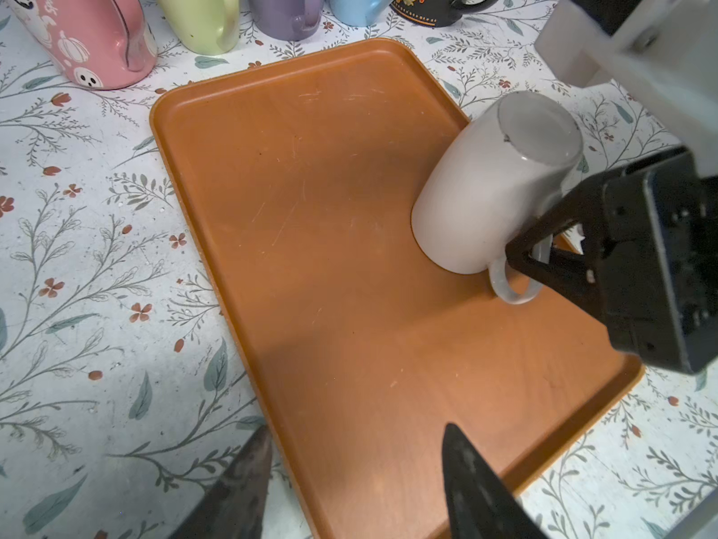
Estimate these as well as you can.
Say whether the pink mug at <102, 41> is located less than 47 cm from the camera that shot this.
A) Yes B) No
Answer: A
How far from the camera would you say the tray at <321, 256> is?
A) 23.5 cm B) 64.1 cm C) 38.8 cm
Answer: A
depth of the spot at <530, 435>
A) 31.5 cm B) 20.6 cm
Answer: B
Q: distance between the spot at <352, 284> and the pink mug at <102, 41>?
A) 26.9 cm B) 55.4 cm
Answer: A
What distance separates the bench at <41, 289> from the camera?
A) 20.3 cm B) 30.9 cm
Answer: A
Report the depth value at the spot at <594, 221>.
A) 13.9 cm B) 27.5 cm C) 7.0 cm
Answer: A
Which lies at a shorter distance from the camera: the spot at <473, 169> or the spot at <116, 158>?
A) the spot at <473, 169> B) the spot at <116, 158>
Answer: A
What depth would a depth sensor at the camera report for the spot at <386, 339>?
A) 10.2 cm B) 21.8 cm
Answer: B
